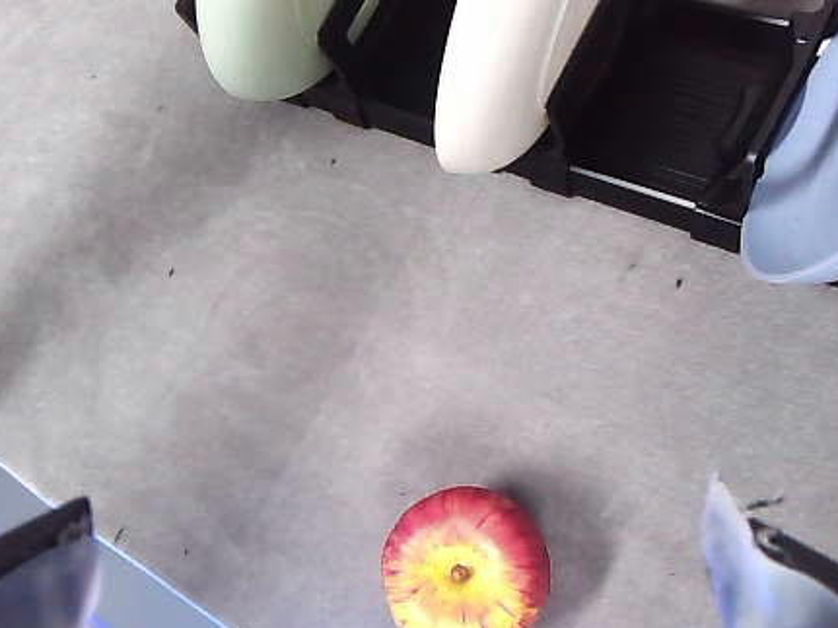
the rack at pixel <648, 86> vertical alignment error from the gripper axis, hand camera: 37 mm up
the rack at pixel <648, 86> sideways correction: 125 mm right
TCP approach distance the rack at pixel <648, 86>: 360 mm
